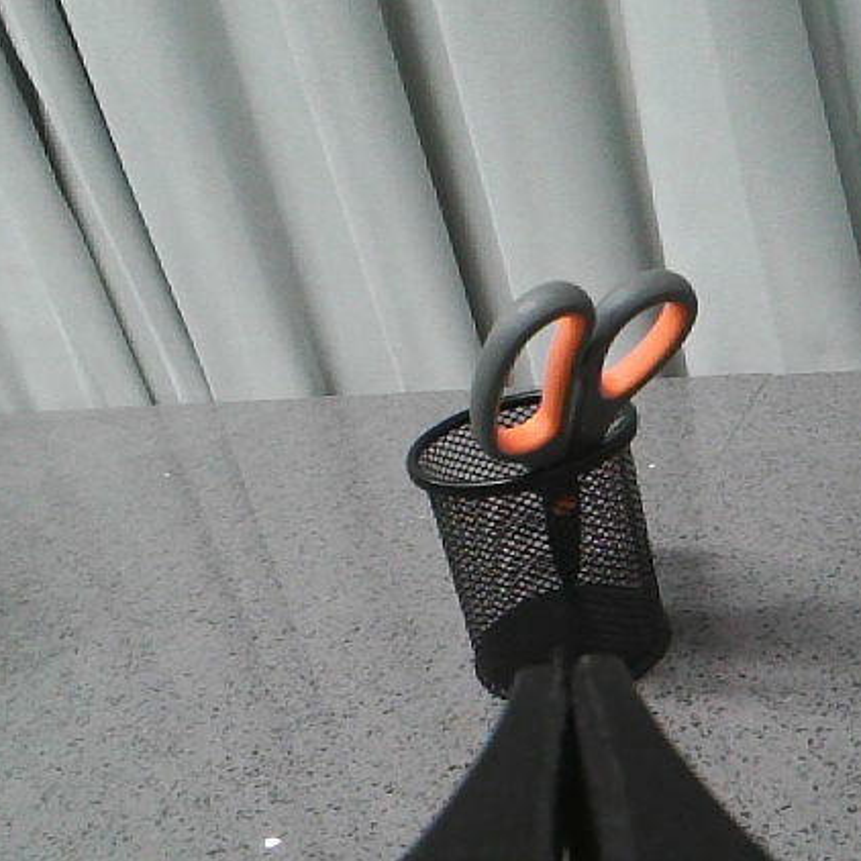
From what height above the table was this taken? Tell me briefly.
The camera is at 228mm.
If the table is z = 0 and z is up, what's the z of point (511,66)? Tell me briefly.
Its height is 213mm.
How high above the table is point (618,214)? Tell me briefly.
It's 109mm up.
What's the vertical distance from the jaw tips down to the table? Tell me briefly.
The drop is 153mm.
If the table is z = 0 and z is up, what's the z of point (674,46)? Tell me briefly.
Its height is 205mm.
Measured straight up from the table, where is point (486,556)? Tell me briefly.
It's 65mm up.
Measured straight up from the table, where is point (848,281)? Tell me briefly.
Its height is 50mm.
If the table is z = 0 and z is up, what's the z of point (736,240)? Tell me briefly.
It's 87mm up.
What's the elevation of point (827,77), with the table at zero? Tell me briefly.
Its height is 170mm.
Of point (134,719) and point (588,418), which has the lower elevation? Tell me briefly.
It's point (134,719).
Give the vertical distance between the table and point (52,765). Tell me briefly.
It's 0mm up.
